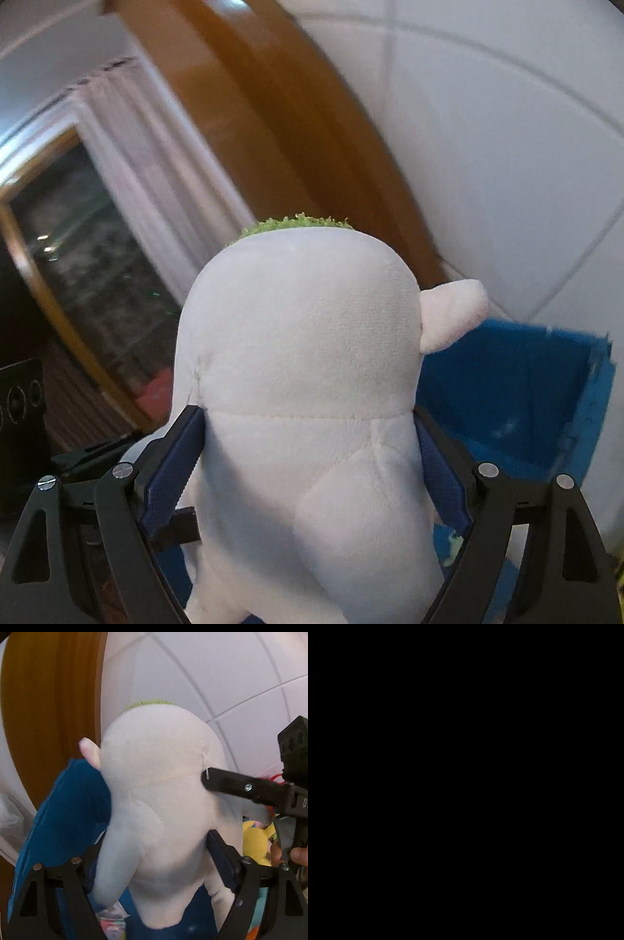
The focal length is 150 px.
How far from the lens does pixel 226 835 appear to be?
115 mm

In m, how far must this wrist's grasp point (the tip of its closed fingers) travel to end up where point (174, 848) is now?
0.03

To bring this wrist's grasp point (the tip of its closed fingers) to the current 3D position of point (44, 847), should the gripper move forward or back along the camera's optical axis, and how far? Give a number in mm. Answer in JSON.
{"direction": "forward", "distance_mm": 92}

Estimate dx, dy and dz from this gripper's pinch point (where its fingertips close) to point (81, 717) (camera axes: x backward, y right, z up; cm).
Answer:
(-23.6, -22.2, 24.8)

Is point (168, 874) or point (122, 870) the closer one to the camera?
point (122, 870)

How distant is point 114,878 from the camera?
0.224 ft

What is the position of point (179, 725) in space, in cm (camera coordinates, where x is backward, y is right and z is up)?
(-11.2, 2.0, 5.0)

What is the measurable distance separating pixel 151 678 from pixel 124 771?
45.4 centimetres

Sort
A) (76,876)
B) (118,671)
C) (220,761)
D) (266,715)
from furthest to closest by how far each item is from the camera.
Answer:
(266,715) → (118,671) → (220,761) → (76,876)

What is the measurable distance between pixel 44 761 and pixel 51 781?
0.10 meters

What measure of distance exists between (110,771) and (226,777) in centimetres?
9.0

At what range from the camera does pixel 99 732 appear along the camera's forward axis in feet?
1.45

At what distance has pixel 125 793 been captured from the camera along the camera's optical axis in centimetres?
10.4

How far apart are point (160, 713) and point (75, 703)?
1.199 ft

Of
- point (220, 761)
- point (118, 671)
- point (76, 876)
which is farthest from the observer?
point (118, 671)

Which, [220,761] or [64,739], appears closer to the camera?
[220,761]

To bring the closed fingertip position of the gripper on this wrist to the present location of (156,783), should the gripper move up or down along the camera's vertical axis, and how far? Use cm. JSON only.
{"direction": "up", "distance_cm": 4.2}

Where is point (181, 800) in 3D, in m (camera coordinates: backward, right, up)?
(-0.105, 0.020, -0.011)

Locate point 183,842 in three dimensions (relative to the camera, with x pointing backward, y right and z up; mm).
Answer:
(-101, 22, -42)

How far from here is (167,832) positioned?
99mm

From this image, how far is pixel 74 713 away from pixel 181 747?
15.74 inches

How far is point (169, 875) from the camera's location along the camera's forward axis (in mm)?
97

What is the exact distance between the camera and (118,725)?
0.11 metres

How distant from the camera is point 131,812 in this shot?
3.82 inches

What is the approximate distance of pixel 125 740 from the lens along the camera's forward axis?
0.11 meters

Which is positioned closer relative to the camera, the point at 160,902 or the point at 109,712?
the point at 160,902

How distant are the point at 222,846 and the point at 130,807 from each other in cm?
7.0
